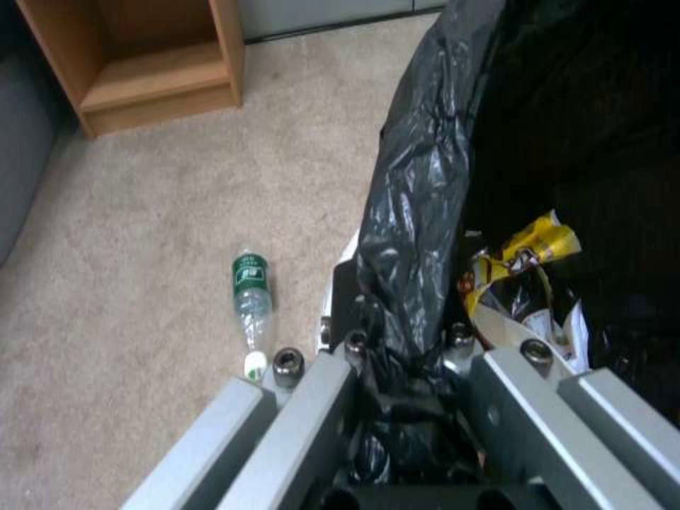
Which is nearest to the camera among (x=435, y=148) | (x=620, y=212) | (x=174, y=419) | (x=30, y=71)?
(x=435, y=148)

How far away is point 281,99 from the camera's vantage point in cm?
89.3

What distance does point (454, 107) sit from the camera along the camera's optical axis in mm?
96

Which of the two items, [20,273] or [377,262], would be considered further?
[20,273]

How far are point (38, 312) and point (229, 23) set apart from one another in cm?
65.1

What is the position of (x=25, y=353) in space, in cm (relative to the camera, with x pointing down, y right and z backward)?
(10.3, -49.0, -54.5)

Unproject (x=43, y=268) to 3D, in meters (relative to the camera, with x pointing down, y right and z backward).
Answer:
(0.004, -0.548, -0.644)

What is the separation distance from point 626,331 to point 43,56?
1.143m

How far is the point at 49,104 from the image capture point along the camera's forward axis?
2.732 feet

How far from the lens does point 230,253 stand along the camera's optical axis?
2.020ft

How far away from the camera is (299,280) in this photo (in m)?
0.568

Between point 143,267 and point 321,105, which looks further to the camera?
point 321,105

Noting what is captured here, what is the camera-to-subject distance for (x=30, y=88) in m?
0.775

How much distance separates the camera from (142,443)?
450 mm

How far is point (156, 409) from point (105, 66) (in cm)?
81.4

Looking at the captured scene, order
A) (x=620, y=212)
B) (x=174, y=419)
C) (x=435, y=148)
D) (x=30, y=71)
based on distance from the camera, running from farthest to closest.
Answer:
(x=30, y=71) > (x=174, y=419) > (x=620, y=212) > (x=435, y=148)

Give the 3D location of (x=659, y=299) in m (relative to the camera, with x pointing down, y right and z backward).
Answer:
(0.016, 0.196, -0.215)

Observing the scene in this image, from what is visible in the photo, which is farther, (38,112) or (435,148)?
(38,112)

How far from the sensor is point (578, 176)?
21.2cm

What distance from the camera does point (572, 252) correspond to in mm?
223

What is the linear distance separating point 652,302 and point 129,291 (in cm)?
66.8

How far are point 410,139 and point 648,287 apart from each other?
0.683 ft

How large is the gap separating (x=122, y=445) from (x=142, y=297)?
7.68 inches
